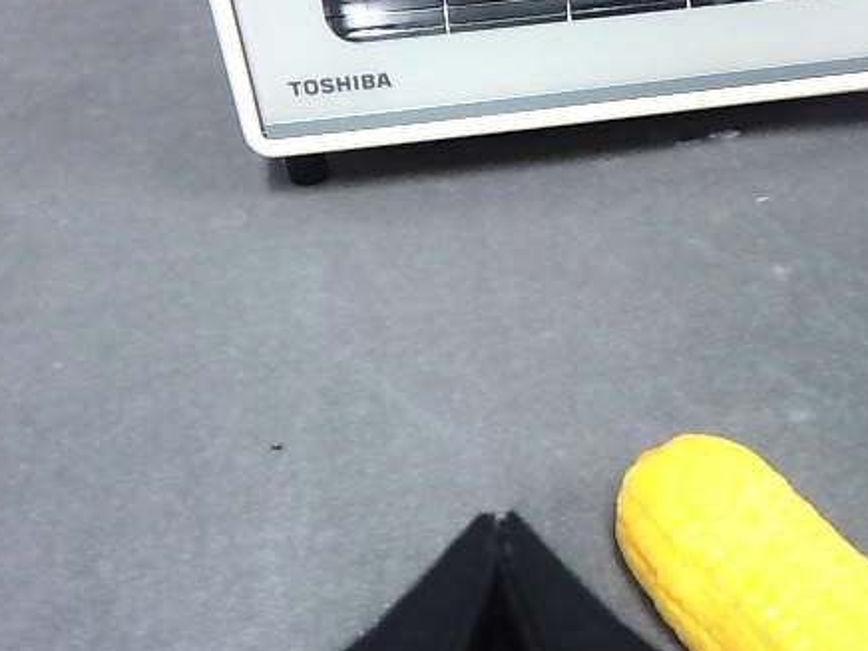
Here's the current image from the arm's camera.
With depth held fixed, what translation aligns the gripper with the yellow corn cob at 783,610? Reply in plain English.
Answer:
2.3 inches to the right and 1.8 inches down.
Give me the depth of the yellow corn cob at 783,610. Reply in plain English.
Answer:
The depth is 7.5 inches.
